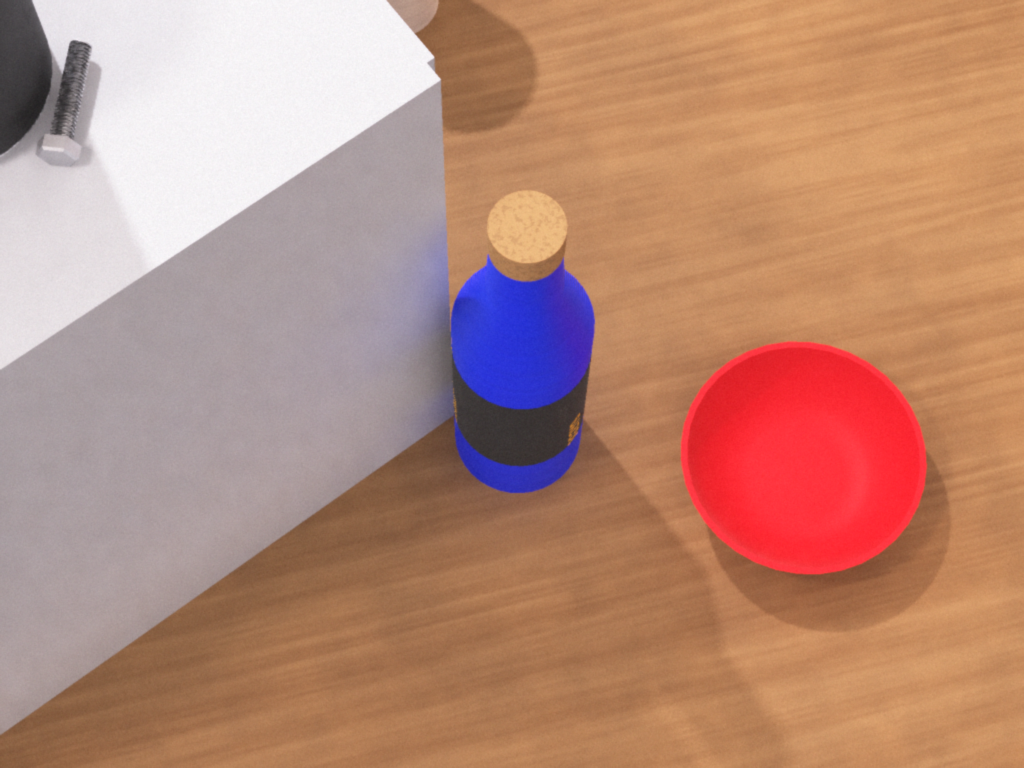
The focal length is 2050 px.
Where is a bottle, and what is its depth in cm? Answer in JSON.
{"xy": [521, 351], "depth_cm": 82.6}
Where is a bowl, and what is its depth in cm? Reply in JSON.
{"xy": [803, 457], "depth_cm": 97.7}
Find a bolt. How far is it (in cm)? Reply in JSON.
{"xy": [67, 109], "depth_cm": 66.7}
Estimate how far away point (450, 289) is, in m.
1.01
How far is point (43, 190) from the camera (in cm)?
66.7
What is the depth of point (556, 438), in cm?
91.4
